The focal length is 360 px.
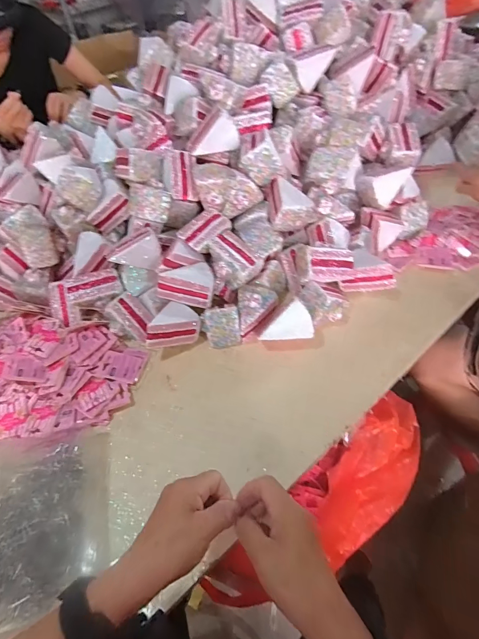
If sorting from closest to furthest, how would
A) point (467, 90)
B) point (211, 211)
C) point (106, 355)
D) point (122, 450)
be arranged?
1. point (122, 450)
2. point (106, 355)
3. point (211, 211)
4. point (467, 90)

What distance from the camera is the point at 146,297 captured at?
59.5cm

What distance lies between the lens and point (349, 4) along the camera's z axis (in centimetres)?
83.2

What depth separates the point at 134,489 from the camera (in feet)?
1.577

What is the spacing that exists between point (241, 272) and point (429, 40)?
84.2 cm

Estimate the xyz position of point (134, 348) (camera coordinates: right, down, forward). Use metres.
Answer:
(-0.181, 0.051, 0.598)

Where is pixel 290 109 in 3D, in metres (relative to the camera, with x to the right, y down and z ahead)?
(0.101, -0.422, 0.733)

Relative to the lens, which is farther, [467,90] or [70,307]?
[467,90]

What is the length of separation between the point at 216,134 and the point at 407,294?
444 mm

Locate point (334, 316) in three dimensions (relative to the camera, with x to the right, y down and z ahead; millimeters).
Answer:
(155, -3, 595)

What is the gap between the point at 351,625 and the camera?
270 millimetres

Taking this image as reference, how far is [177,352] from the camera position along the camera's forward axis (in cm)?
59.8

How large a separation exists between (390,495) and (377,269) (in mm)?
382

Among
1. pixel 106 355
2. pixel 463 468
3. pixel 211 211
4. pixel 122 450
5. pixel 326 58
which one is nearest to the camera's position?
pixel 122 450

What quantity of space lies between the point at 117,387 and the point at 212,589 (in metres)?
0.329

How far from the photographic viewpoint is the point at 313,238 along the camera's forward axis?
665 mm

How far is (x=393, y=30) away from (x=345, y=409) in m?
0.816

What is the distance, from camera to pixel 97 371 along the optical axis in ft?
1.832

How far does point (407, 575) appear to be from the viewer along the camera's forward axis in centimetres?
93.7

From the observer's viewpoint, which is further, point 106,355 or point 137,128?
point 137,128

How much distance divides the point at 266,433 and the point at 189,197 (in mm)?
433

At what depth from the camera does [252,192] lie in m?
0.639

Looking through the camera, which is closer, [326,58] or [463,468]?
[326,58]
